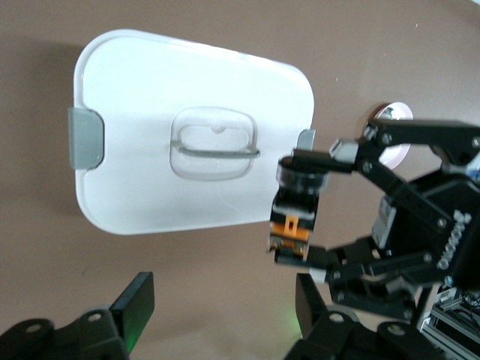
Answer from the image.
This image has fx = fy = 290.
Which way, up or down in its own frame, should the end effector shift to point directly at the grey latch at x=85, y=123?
up
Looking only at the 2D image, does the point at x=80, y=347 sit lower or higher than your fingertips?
lower
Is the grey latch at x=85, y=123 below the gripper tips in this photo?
no
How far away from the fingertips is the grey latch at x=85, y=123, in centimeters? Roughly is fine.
25
